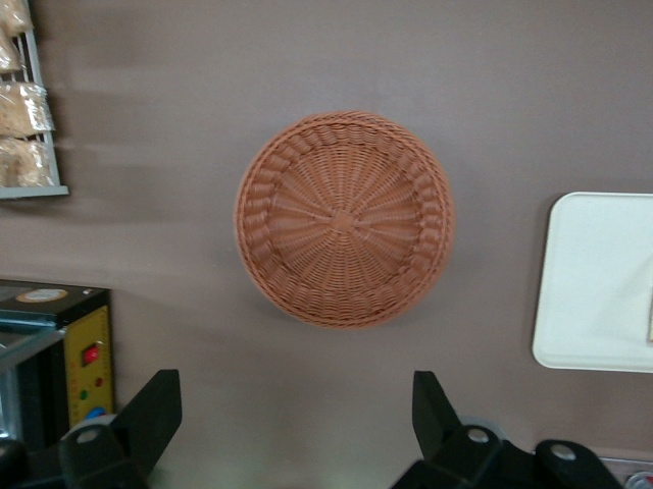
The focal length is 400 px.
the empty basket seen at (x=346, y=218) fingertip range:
41.5 centimetres
